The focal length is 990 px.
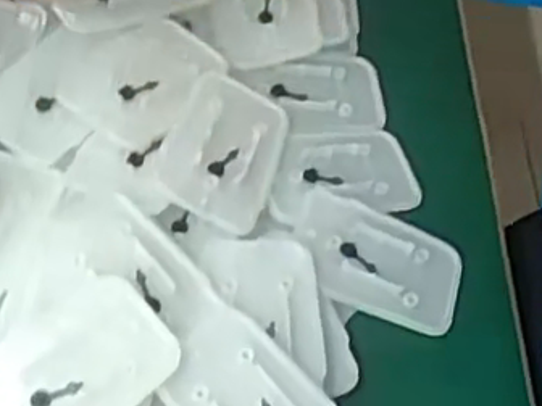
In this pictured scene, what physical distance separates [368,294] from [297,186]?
5.4 cm

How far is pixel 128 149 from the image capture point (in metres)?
0.377

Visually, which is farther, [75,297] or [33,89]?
[33,89]

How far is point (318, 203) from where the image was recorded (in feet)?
1.263

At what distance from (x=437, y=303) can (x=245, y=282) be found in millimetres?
77

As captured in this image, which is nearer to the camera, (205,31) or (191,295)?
(191,295)

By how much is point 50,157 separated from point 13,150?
16 mm

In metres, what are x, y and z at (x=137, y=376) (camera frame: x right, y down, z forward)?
(-0.044, 0.057, 0.328)

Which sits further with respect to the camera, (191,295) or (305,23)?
(305,23)

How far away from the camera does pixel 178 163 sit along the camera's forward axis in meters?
0.376

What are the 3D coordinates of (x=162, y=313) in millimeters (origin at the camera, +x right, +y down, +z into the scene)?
(-38, 38, 343)

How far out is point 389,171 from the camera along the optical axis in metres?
0.407

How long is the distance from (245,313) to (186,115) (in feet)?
0.284

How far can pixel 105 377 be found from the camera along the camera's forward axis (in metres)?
0.327

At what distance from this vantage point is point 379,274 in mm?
380

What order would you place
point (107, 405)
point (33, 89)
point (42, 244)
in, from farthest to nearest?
1. point (33, 89)
2. point (42, 244)
3. point (107, 405)

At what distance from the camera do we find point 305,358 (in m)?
0.350

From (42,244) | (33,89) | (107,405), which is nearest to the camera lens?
(107,405)

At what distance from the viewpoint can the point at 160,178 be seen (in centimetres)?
37.0

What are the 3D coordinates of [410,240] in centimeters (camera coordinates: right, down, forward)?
(5.5, 1.5, 38.7)

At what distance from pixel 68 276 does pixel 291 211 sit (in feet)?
0.296

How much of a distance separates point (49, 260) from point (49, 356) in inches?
1.54

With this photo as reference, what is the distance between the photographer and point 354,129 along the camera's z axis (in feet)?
1.373
